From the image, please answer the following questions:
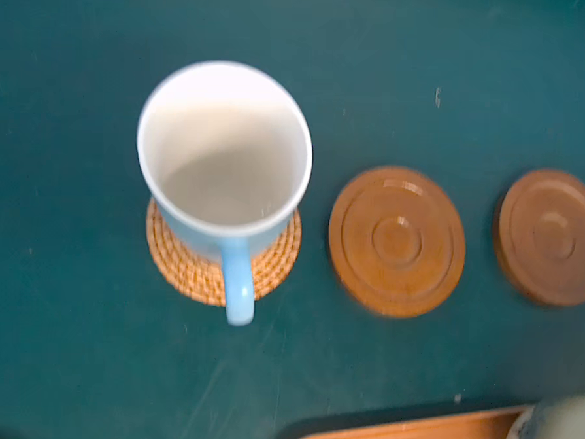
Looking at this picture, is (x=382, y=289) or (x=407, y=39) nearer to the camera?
(x=382, y=289)

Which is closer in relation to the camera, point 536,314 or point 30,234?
point 30,234

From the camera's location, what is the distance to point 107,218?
308 millimetres

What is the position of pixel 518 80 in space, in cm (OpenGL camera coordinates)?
(20.4, 11.3, -39.3)

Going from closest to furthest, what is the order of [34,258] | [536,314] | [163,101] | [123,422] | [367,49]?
[163,101] < [123,422] < [34,258] < [536,314] < [367,49]

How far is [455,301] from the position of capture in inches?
12.87

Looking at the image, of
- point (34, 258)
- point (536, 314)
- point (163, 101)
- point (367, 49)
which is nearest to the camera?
point (163, 101)

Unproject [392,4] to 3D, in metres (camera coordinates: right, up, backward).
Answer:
(0.088, 0.169, -0.393)

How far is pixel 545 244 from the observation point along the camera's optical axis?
13.53 inches

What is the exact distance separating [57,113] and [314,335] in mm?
227

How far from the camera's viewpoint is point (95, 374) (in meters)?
0.279

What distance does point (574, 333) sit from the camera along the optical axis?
0.334m

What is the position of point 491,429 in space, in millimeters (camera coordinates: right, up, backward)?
(147, -145, -300)

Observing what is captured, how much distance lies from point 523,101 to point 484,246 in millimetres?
136

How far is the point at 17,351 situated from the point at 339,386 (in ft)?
0.672

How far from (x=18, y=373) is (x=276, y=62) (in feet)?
0.878

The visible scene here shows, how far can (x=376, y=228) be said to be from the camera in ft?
1.072

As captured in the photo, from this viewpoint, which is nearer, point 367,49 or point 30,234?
point 30,234

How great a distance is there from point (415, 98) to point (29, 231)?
29.9 cm

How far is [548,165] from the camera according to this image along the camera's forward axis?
374mm

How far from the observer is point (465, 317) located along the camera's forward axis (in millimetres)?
324

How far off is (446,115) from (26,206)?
31.8 cm

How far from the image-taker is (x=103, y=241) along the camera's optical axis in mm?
303
